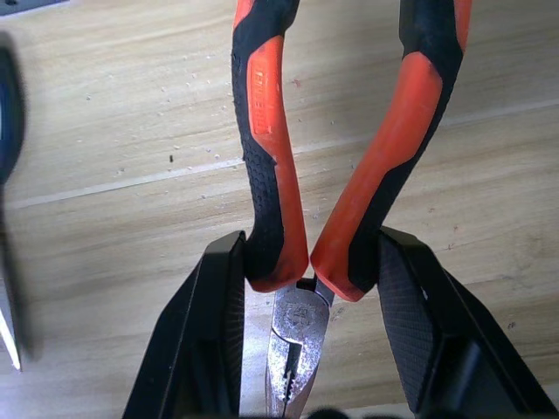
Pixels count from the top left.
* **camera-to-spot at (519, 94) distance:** 0.165 m
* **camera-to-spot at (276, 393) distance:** 0.097 m
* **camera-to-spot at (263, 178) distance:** 0.082 m
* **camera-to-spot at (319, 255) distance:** 0.088 m
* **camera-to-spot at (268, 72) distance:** 0.081 m
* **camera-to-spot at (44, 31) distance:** 0.180 m
